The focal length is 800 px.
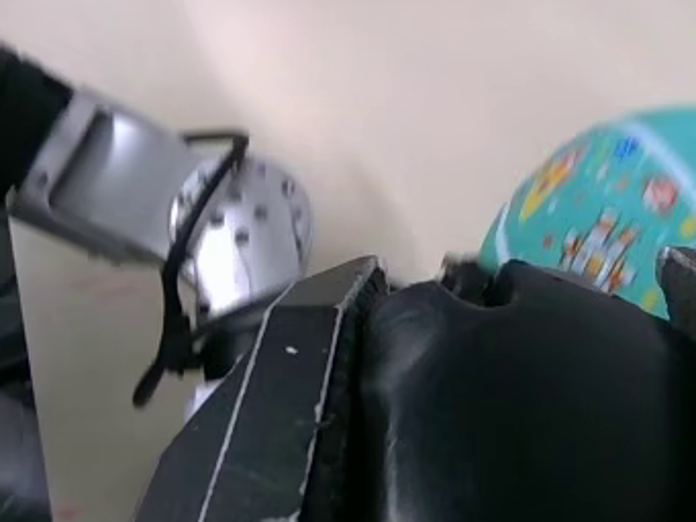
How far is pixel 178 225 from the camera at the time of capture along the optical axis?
330mm

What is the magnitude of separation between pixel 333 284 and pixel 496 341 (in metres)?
0.020

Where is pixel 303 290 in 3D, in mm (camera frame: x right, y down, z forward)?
(-5, 3, 86)

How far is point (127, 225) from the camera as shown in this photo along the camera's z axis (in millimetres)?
336

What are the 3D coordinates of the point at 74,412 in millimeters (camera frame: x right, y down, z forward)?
(-124, 69, 382)

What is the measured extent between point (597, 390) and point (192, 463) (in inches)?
1.40

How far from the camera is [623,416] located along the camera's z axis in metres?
0.070

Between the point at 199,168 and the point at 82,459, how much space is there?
140 mm

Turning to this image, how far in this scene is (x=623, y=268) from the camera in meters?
0.251

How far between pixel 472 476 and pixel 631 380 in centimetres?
1.8

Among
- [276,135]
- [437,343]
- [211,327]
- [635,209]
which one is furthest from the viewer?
[276,135]

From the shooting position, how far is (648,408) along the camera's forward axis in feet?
0.231

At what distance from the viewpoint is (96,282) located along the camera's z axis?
0.427 meters

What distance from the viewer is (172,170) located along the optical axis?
0.340 m

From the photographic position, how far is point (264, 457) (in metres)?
0.064

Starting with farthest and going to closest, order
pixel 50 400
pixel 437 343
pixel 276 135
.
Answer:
pixel 276 135 > pixel 50 400 > pixel 437 343

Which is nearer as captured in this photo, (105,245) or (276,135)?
(105,245)

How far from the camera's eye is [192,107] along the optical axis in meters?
0.503

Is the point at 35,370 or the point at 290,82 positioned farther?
the point at 290,82

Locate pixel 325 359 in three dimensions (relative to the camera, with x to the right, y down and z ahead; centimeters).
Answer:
(-0.2, 0.9, 7.3)

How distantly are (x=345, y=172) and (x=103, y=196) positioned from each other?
165 millimetres

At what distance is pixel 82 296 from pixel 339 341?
1.215ft

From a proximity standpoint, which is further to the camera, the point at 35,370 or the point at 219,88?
the point at 219,88
